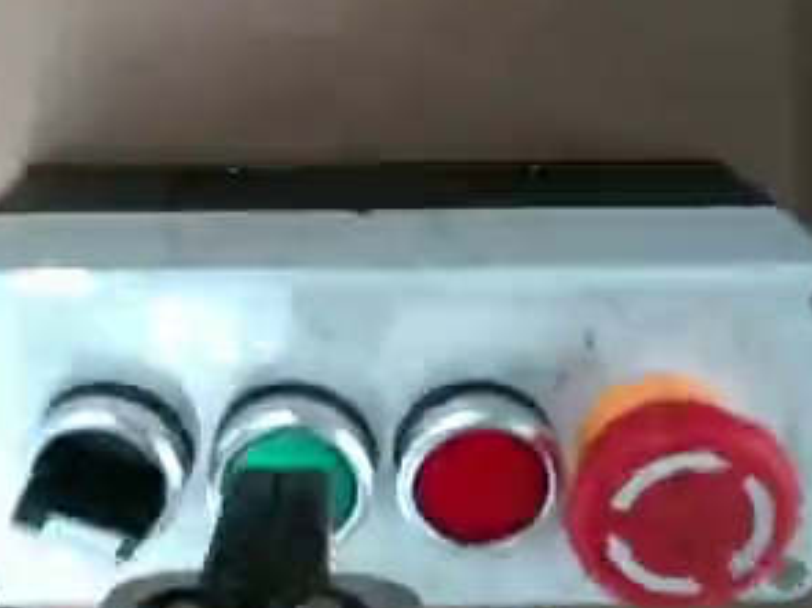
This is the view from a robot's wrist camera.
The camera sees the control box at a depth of 18.9 centimetres.
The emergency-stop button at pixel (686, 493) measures 3.8 centimetres across.
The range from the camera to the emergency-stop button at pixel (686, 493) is 17.4 centimetres.
